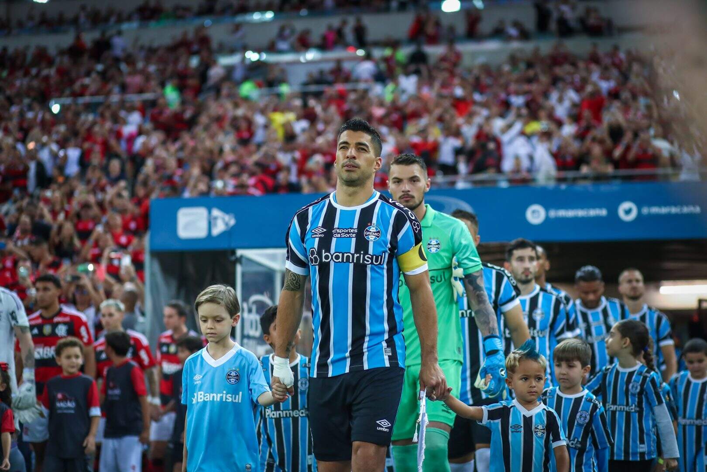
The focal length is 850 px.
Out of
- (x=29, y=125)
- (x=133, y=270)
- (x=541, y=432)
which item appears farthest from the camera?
(x=29, y=125)

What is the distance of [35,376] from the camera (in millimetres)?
8172

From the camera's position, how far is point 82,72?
23891 millimetres

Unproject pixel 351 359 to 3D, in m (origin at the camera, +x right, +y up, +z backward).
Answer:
(-0.01, -0.61, -4.21)

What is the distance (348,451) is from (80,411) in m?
4.50

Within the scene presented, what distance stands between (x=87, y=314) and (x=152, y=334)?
0.90 m

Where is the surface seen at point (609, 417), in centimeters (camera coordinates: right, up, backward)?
(204, -144, -682)

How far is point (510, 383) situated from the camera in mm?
5609

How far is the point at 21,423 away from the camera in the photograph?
7641 mm

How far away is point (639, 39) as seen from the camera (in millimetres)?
5855

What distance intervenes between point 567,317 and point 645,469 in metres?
1.41

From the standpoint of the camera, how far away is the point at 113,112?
1977 centimetres

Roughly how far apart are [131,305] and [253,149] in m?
6.31

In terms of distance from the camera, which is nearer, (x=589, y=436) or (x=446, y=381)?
(x=446, y=381)

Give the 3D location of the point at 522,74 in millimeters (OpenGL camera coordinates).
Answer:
(3762, 3597, -19016)

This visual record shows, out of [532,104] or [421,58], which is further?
[421,58]

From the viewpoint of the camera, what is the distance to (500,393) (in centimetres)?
652

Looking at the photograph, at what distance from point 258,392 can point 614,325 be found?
120 inches

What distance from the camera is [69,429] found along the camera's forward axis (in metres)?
7.86

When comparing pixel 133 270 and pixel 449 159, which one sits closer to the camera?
pixel 133 270

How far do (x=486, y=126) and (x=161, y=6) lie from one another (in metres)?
16.2

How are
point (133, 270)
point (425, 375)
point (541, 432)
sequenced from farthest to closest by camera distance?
1. point (133, 270)
2. point (541, 432)
3. point (425, 375)

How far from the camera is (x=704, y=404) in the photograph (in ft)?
24.4
